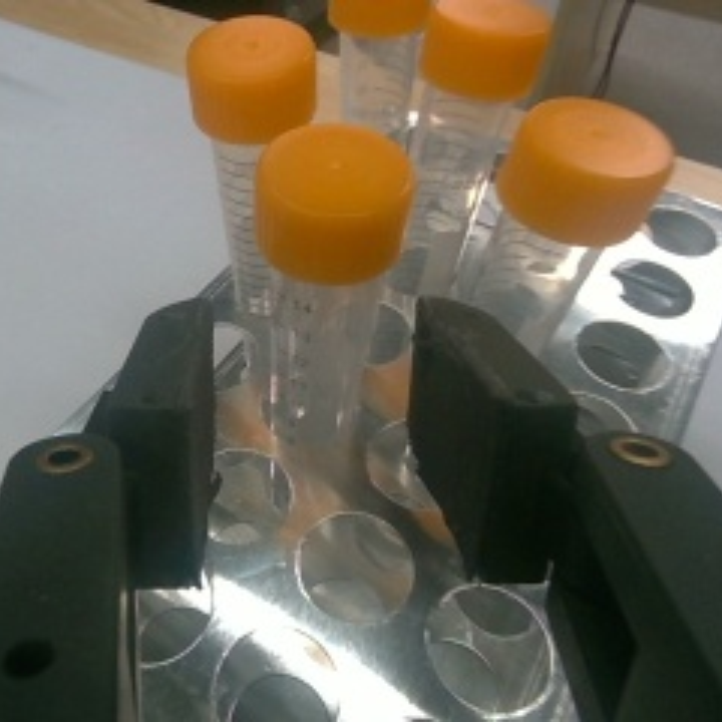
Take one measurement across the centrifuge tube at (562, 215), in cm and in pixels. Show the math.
Actual size: about 1.8 cm
Edges: (501, 170), (603, 245)
Size in the image = sqrt((603 - 501)^2 + (245 - 170)^2) = 127 px
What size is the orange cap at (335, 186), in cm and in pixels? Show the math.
Actual size: about 1.9 cm
Edges: (335, 124), (335, 284)
Size in the image = 284 - 124 = 160 px
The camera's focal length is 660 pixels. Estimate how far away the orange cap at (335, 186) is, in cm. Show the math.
Distance from the camera = focal length * actual size / size in the image = 660 * 1.9 / 160 = 7.8 cm
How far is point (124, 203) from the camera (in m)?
0.29
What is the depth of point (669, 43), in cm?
180.8
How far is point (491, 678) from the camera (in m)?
0.10
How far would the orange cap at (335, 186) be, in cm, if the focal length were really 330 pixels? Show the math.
Distance from the camera = focal length * actual size / size in the image = 330 * 1.9 / 160 = 3.9 cm
